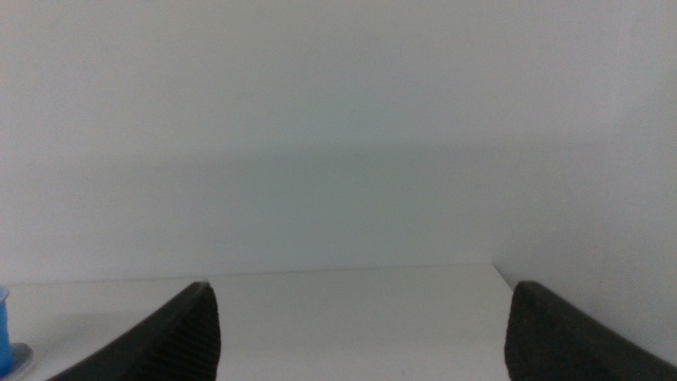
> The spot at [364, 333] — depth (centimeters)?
It's 52.1cm away.
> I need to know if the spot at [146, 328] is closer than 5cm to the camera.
No
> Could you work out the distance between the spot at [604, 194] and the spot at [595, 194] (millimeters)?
They're about 12mm apart.
